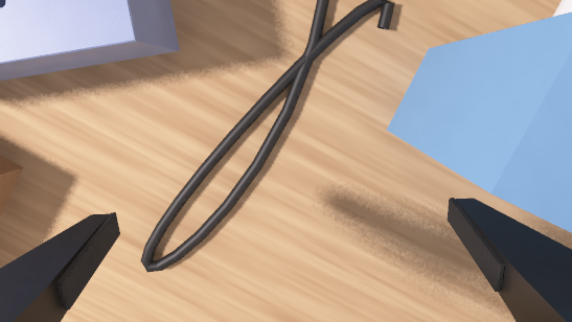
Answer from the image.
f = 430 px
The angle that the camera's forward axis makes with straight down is 11 degrees.
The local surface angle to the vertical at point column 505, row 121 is 0 degrees.
